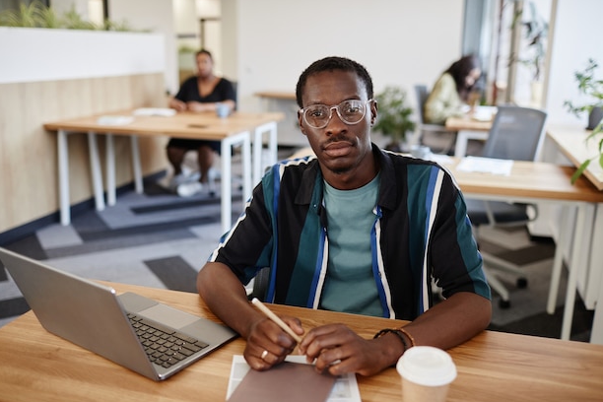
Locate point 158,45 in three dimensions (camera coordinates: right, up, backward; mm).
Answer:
(-1337, 1447, -5564)

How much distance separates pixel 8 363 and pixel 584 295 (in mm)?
2864

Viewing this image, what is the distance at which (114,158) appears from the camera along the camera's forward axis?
512 centimetres

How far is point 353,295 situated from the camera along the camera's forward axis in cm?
147

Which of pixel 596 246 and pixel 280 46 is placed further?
pixel 280 46

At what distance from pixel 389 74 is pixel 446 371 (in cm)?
663

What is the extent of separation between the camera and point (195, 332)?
3.91 feet

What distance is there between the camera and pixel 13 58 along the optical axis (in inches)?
149

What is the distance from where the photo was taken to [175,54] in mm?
7406

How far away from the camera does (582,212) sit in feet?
8.46

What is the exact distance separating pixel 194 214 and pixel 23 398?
147 inches

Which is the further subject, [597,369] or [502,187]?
[502,187]

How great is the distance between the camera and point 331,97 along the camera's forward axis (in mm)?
1375

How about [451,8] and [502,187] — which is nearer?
[502,187]

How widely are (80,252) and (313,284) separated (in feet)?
8.84

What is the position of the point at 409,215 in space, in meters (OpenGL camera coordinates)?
(0.26, -0.03, -1.42)

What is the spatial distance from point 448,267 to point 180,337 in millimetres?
606

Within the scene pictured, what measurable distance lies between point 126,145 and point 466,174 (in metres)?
3.42

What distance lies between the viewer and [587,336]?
275 centimetres

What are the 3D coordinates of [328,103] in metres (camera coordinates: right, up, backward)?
(0.06, 0.22, -1.38)

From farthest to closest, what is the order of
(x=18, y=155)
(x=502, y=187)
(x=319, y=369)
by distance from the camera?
(x=18, y=155)
(x=502, y=187)
(x=319, y=369)

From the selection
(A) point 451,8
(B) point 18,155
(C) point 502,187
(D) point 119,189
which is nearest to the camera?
(C) point 502,187

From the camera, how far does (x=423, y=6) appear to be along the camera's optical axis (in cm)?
693
